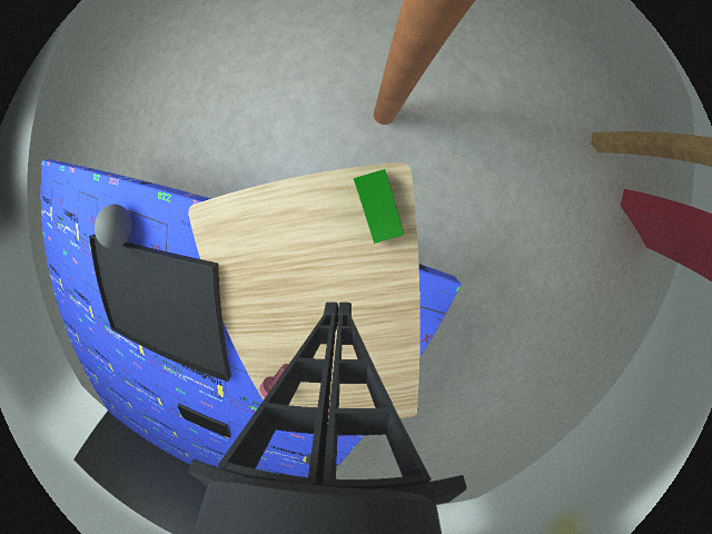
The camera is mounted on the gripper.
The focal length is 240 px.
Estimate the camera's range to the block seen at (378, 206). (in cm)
22.2
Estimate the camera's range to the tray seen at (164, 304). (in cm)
28.7
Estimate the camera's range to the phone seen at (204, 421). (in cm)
39.6
